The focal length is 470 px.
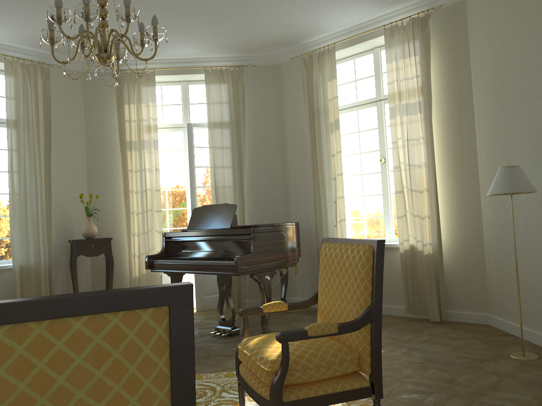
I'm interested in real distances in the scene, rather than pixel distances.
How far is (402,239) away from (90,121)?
4.55m

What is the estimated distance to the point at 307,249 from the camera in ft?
21.4

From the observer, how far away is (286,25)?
575 centimetres

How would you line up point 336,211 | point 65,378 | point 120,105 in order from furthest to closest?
point 120,105, point 336,211, point 65,378

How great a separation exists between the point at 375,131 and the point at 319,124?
73 centimetres

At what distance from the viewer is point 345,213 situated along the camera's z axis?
19.4 ft

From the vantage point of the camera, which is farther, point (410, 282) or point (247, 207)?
point (247, 207)

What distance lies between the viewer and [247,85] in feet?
22.4

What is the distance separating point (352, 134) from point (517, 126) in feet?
7.98

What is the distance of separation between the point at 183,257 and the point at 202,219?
477mm

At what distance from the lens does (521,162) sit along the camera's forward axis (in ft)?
13.9

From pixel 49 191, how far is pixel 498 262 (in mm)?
5371

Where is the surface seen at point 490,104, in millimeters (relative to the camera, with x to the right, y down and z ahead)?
(2194, -982, 4693)

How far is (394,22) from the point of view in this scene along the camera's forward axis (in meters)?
5.43

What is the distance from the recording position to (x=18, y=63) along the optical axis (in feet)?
19.3

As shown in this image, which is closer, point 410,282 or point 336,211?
point 410,282

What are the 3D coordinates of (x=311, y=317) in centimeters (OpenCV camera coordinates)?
(50, 142, 580)

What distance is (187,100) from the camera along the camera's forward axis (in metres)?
7.04

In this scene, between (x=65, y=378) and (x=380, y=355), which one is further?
(x=380, y=355)

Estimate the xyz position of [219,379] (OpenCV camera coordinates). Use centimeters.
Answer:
(-40, 137, 365)

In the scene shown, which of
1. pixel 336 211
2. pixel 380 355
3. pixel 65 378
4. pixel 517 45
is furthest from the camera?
pixel 336 211

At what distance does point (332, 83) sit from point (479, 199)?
230cm

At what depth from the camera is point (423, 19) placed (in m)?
5.21
